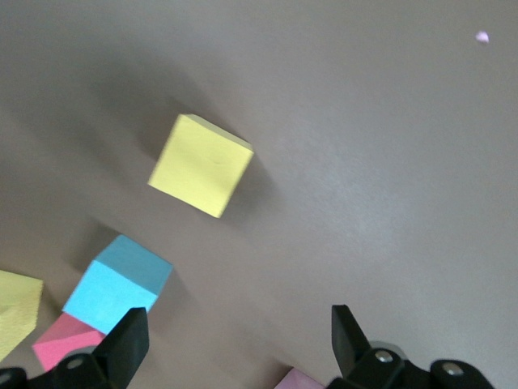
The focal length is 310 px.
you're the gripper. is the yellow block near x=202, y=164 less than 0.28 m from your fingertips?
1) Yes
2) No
1
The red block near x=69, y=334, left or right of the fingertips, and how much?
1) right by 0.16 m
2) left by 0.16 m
2
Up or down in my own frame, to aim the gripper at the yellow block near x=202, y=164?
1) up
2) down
1
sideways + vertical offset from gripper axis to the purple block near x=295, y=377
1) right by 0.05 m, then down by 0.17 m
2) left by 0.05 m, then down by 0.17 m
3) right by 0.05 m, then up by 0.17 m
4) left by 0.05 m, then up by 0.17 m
1
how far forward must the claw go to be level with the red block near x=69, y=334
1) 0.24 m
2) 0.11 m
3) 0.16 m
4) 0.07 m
2
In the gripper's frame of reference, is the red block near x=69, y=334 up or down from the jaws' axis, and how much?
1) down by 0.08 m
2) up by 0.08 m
1
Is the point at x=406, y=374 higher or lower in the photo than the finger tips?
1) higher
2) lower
2
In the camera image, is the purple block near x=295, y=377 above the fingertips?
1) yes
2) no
2
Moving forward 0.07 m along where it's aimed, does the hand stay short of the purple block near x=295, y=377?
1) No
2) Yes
2
